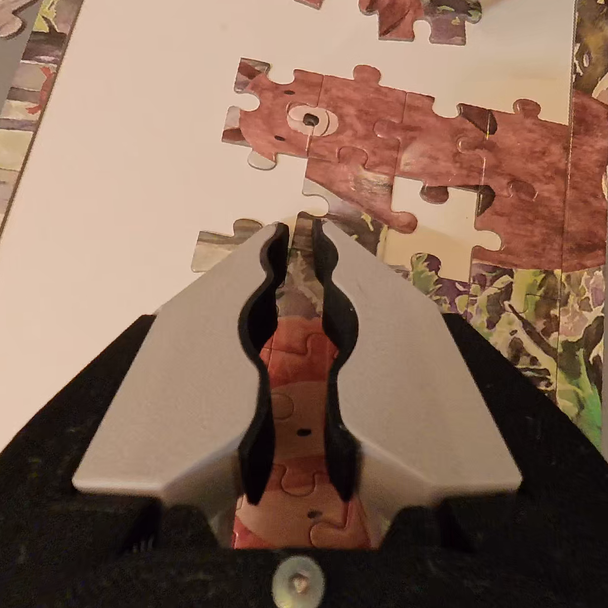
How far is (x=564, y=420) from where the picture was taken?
2.96 inches

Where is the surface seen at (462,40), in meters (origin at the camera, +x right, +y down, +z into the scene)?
(0.062, -0.104, 0.170)

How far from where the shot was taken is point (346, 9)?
0.553ft

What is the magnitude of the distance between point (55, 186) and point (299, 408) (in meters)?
0.110

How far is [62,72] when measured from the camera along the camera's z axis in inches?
6.14

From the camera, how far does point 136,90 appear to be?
0.515ft

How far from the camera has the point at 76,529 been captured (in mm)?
61

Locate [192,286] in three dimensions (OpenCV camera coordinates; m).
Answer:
(-0.026, -0.005, 0.104)

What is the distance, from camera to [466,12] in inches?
6.77

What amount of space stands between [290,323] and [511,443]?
0.086m

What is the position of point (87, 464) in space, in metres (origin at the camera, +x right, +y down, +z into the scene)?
(-0.032, 0.024, 0.069)

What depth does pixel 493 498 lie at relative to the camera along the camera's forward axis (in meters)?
0.065

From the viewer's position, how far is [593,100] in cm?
17.0

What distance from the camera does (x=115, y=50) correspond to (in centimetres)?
15.9
